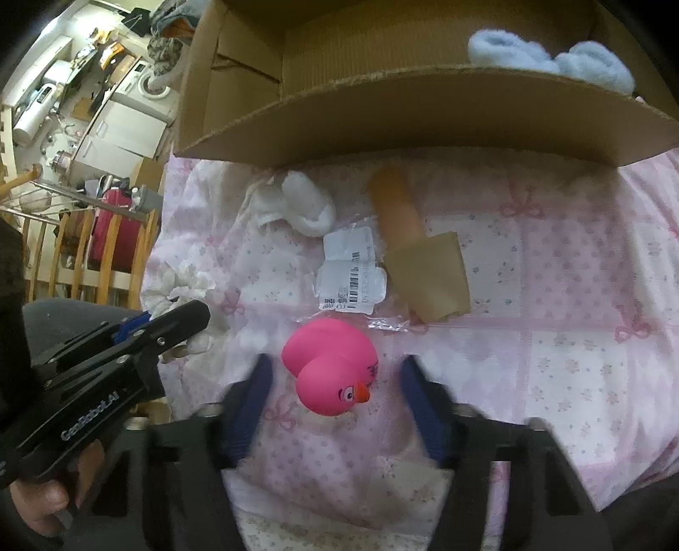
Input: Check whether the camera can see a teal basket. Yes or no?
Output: no
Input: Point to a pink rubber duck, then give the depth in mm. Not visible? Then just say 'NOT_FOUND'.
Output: (331, 368), 106 mm
